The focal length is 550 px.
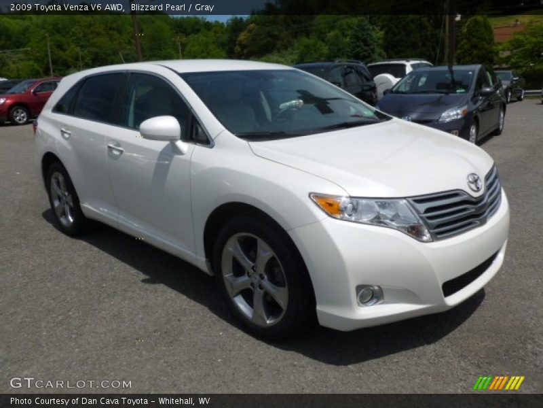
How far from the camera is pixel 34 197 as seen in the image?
7.35 metres

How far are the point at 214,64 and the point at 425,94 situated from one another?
5.93m

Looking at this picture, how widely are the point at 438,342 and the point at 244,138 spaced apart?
1718 mm

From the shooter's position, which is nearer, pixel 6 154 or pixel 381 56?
pixel 6 154

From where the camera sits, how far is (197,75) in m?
4.09

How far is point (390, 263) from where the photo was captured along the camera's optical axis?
9.26 feet

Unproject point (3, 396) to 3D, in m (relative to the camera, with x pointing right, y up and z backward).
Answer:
(-1.42, -1.02, -2.90)

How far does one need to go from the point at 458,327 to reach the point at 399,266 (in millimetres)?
871

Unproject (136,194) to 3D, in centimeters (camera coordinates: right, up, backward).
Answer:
(-101, 7, -411)

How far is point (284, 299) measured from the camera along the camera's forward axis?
10.2 ft

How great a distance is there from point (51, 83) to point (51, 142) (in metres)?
16.4

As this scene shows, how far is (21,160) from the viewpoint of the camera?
10.8m

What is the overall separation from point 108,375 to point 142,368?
0.18m

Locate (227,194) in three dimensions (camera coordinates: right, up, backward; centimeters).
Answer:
(-26, 5, -328)

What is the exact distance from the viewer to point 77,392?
9.53 ft

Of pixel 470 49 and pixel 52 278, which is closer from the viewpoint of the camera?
pixel 52 278

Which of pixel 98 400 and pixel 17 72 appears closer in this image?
pixel 98 400

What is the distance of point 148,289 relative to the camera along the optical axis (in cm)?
416

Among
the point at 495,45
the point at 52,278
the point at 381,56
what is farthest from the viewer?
the point at 381,56

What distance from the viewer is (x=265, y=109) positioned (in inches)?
155

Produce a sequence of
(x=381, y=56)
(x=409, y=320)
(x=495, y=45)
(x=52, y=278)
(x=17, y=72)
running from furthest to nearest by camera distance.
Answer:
(x=17, y=72) > (x=381, y=56) > (x=495, y=45) > (x=52, y=278) > (x=409, y=320)

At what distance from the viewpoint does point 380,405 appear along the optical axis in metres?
2.70

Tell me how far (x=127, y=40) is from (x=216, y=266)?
261 ft
